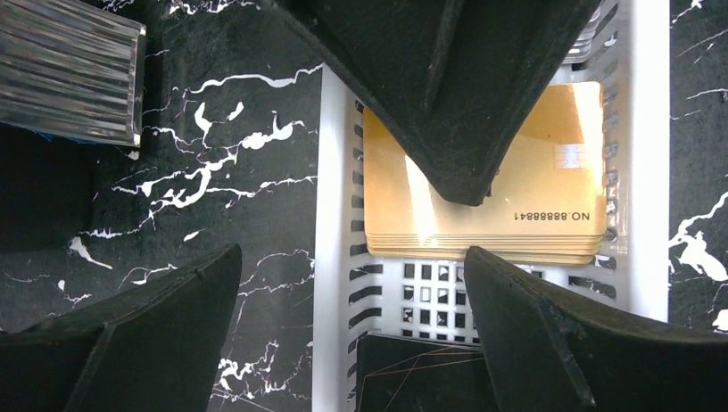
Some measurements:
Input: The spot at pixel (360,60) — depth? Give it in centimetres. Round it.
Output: That's 9 centimetres.
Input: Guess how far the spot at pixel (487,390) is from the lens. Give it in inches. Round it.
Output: The spot at pixel (487,390) sits about 6 inches away.
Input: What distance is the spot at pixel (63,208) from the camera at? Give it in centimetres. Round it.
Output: Looks like 20 centimetres.
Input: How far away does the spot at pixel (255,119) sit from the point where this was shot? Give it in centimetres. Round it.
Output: That's 19 centimetres.
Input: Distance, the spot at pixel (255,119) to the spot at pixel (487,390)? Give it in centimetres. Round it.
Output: 16 centimetres or so.
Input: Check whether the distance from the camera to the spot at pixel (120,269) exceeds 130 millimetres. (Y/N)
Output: Y.
